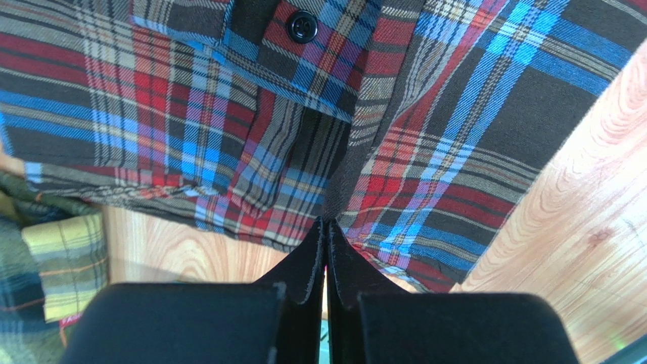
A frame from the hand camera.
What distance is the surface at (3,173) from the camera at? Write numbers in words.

eight inches

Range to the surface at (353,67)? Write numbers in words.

six inches

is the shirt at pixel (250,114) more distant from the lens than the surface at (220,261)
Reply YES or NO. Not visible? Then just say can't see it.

NO

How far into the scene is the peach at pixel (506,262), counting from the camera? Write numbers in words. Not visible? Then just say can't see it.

can't see it

